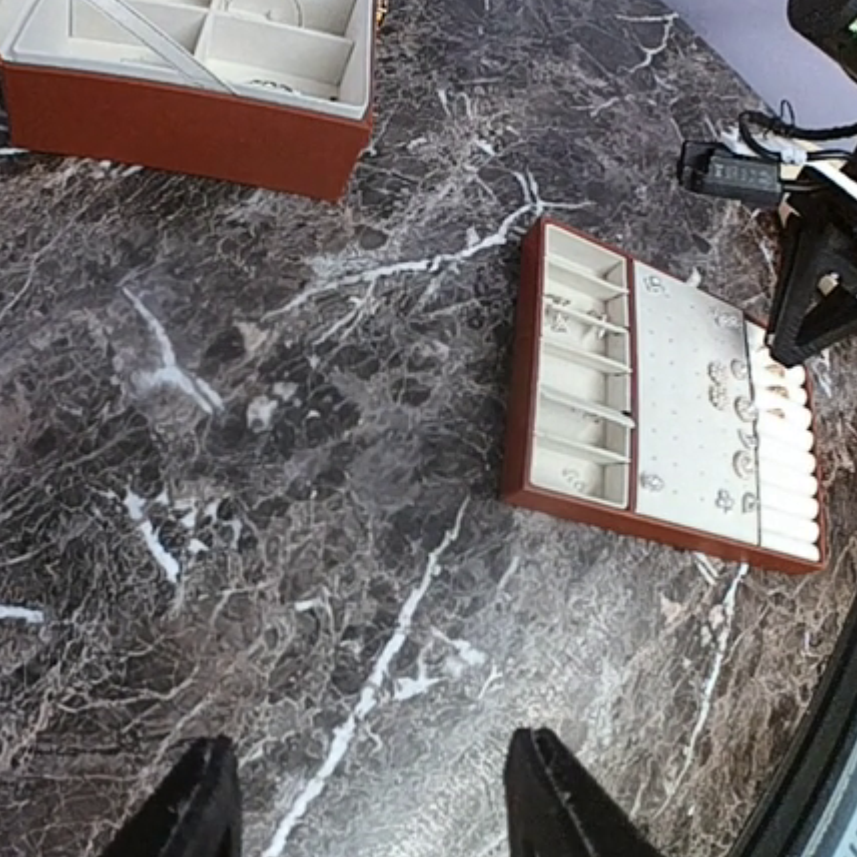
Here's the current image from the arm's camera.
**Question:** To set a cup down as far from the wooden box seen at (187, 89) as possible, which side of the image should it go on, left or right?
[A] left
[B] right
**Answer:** [B] right

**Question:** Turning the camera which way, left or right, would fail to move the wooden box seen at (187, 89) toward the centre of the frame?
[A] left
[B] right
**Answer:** [B] right

